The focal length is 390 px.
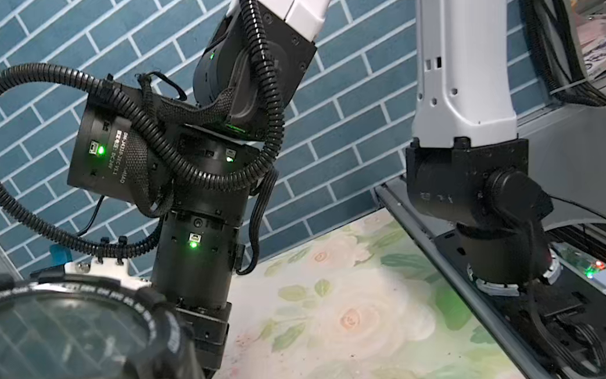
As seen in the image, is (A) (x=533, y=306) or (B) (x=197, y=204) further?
(A) (x=533, y=306)

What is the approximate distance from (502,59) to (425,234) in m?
0.244

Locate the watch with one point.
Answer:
(40, 362)

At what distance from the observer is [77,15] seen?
0.551 m

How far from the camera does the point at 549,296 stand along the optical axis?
1.294ft

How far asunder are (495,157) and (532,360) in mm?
152

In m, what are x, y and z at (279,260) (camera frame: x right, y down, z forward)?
(-0.044, 0.110, 0.644)

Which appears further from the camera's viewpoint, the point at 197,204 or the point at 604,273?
the point at 604,273

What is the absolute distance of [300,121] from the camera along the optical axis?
0.664 metres

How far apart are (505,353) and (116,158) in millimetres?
352

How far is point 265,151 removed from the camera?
0.816 ft

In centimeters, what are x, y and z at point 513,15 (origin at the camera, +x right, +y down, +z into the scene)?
(27.9, -22.8, 64.5)

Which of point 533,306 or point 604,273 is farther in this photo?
point 604,273

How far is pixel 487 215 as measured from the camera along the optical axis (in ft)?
1.217

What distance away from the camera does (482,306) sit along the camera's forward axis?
42.7 centimetres

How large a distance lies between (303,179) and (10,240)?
22.88 inches

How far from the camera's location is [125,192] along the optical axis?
0.713ft

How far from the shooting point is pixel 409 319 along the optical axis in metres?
0.444
